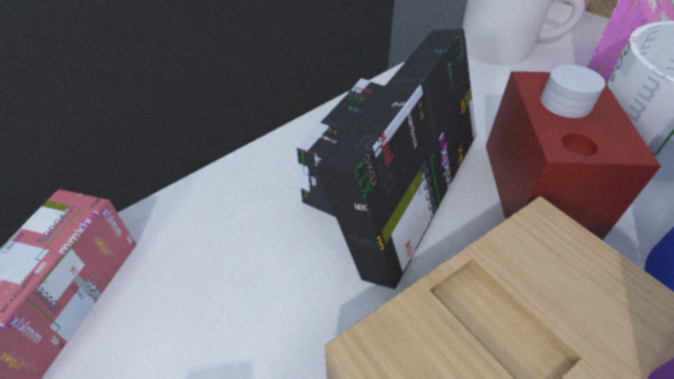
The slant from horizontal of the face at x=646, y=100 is 88 deg.
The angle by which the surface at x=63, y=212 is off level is 0 deg.
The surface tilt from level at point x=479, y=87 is 0 deg.
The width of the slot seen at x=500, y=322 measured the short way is 3 centimeters.
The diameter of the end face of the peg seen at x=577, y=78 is 3 centimeters.
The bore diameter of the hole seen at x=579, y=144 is 2 centimeters.
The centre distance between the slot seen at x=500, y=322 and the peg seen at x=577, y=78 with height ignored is 14 centimeters.
